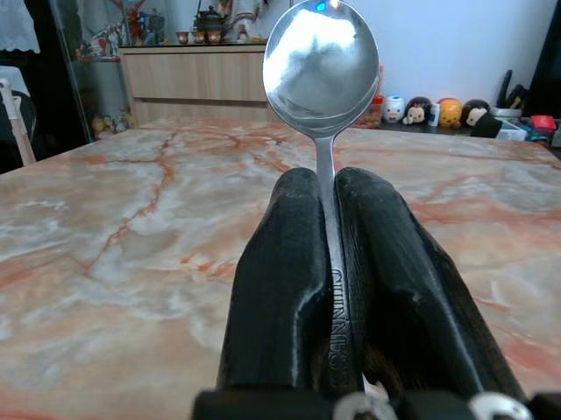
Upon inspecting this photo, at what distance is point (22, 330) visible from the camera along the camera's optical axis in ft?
0.873

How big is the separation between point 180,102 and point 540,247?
3.772 feet

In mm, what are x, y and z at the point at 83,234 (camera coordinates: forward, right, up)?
(389, -215, -31)

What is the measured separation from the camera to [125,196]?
1.579 feet

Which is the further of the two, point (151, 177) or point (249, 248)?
point (151, 177)

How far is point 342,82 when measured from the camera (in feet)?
0.388

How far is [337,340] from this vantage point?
0.220 feet

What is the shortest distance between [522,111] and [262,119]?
945 mm

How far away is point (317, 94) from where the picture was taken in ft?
0.391

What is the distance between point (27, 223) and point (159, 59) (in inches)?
36.68

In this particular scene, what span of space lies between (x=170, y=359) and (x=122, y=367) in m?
0.031

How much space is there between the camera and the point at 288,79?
0.121 metres

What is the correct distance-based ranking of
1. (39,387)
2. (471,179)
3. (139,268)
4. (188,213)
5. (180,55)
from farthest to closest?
(180,55) > (471,179) > (188,213) > (139,268) > (39,387)

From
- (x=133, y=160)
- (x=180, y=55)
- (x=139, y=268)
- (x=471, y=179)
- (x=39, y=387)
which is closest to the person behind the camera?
(x=39, y=387)

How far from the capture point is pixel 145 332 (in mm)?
260

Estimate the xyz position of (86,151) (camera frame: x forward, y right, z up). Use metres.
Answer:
(0.679, -0.370, 0.106)

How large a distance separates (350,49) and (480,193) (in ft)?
1.406

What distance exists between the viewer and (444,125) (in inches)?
54.90

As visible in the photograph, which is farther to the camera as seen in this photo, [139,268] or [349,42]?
[139,268]

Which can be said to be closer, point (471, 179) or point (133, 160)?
point (471, 179)

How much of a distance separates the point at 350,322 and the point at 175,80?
1277 mm

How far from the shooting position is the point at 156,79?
1.225m

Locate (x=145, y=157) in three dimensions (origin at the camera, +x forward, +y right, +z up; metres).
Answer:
(0.632, -0.239, 0.087)
